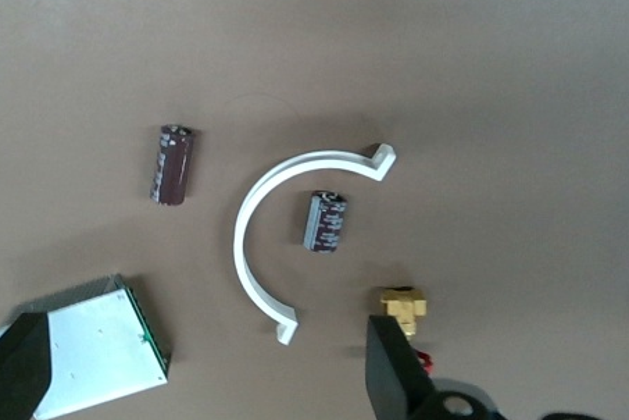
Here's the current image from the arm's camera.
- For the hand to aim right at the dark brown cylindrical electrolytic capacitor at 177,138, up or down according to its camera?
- For pointing at the dark brown cylindrical electrolytic capacitor at 177,138, the required shift in the wrist image is up.
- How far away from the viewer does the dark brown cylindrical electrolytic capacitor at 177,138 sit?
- The range from the camera to the dark brown cylindrical electrolytic capacitor at 177,138 is 43.1 centimetres.
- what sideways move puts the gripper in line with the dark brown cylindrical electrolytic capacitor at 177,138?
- In the left-right direction, the dark brown cylindrical electrolytic capacitor at 177,138 is displaced from the claw by 4.2 centimetres to the left.
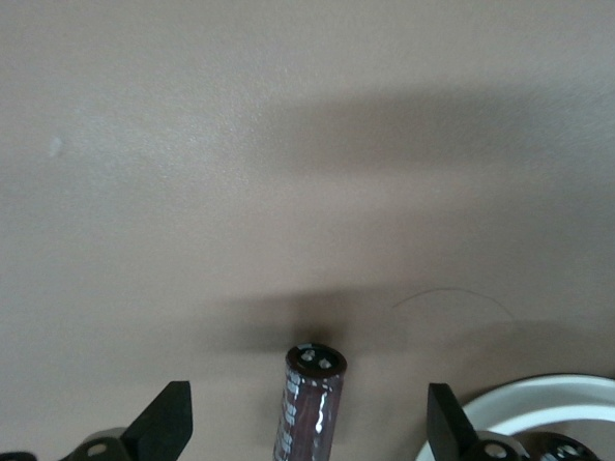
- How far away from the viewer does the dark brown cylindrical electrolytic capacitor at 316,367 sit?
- The range from the camera to the dark brown cylindrical electrolytic capacitor is 18.8 centimetres.
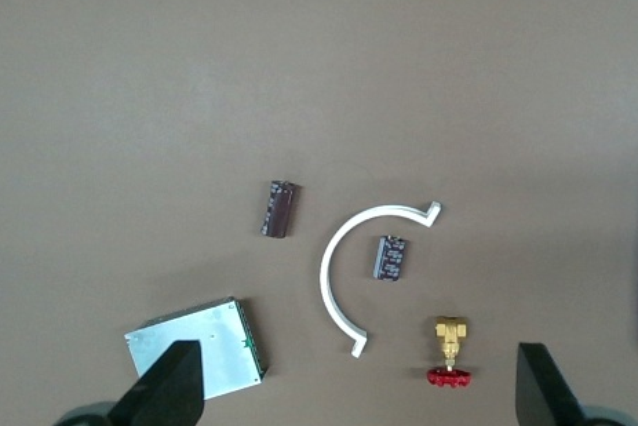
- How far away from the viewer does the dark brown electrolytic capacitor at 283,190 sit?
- The range from the camera to the dark brown electrolytic capacitor at 283,190 is 59.5 centimetres.
